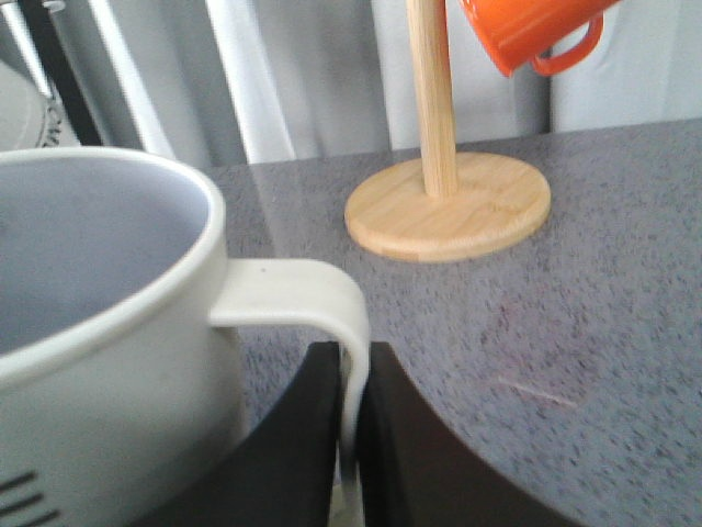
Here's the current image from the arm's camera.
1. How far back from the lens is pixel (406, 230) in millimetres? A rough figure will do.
About 319 mm from the camera.
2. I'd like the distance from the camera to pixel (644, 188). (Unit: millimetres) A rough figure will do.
It's about 333 mm away.
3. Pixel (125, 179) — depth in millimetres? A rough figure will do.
Close to 107 mm.
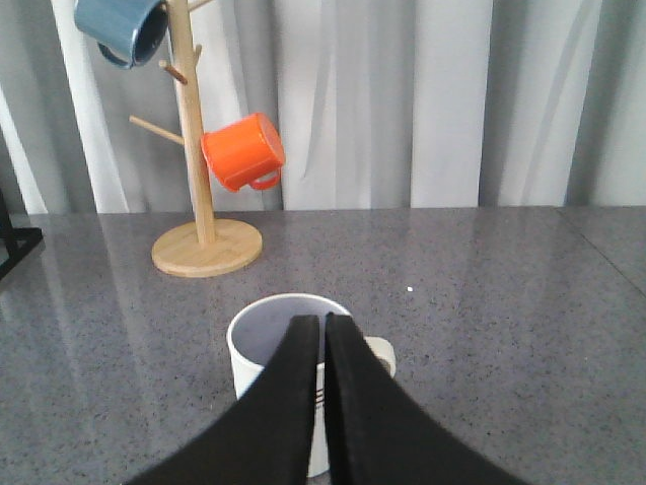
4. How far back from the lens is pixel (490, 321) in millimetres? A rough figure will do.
About 484 mm from the camera.
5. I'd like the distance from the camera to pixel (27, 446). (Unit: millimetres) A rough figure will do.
It's about 363 mm away.
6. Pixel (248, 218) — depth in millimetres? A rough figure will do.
Close to 691 mm.
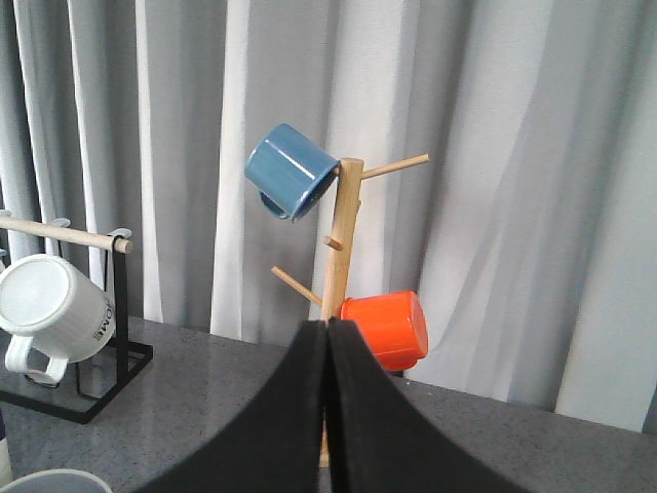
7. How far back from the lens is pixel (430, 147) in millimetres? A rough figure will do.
About 568 mm from the camera.
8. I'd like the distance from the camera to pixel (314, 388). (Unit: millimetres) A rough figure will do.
It's about 83 mm away.
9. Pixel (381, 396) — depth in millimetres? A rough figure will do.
Close to 80 mm.
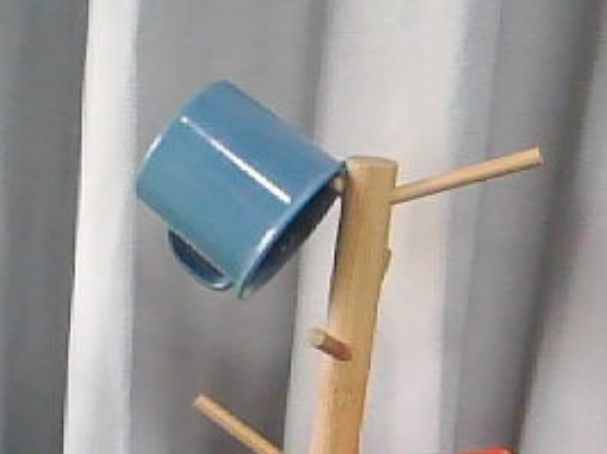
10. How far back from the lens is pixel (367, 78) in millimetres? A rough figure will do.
About 572 mm from the camera.
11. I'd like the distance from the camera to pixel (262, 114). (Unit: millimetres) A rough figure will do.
It's about 481 mm away.
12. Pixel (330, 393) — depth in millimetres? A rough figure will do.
Close to 486 mm.
